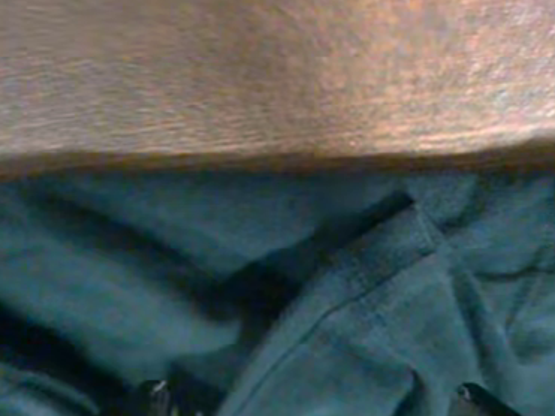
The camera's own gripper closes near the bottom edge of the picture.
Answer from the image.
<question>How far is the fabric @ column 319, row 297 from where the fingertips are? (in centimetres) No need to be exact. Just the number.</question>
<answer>5</answer>
